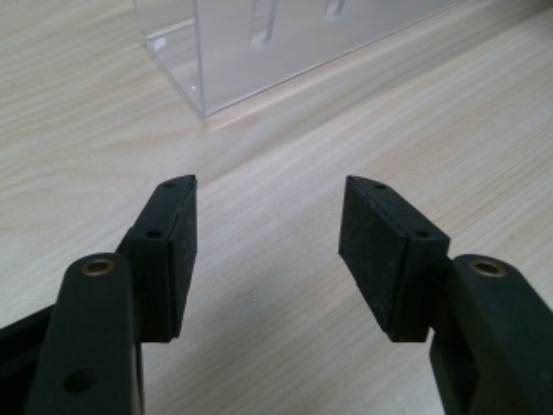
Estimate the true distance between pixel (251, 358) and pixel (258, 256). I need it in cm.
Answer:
3.7 cm.
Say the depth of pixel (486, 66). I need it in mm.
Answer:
212 mm.
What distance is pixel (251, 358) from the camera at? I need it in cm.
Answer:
12.5 cm.
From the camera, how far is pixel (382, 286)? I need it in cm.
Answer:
8.6 cm.
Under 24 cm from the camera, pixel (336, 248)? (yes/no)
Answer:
Yes.
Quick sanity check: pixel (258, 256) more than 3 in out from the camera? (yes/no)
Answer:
Yes.
